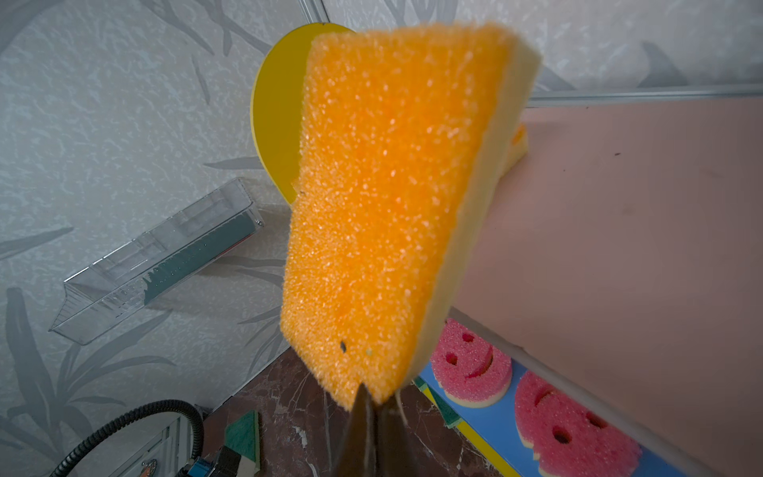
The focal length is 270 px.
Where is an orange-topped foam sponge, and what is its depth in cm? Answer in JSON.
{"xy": [417, 96], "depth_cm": 6.6}
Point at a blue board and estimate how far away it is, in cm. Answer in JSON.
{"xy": [491, 421], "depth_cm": 31.8}
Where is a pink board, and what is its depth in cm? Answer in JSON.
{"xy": [616, 270], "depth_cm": 11.8}
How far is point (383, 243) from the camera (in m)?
0.079
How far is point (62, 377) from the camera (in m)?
0.550
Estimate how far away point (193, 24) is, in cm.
46.4
